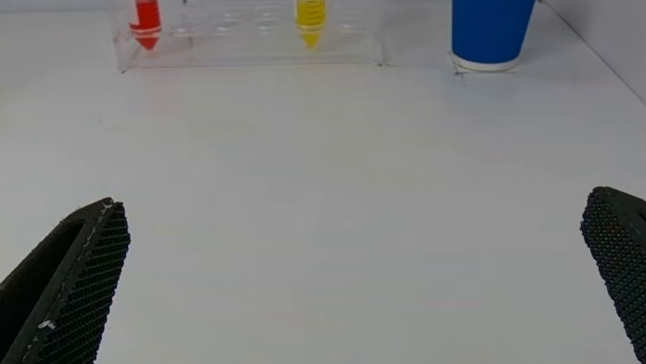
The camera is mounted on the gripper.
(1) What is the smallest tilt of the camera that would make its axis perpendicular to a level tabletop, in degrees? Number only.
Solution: 57
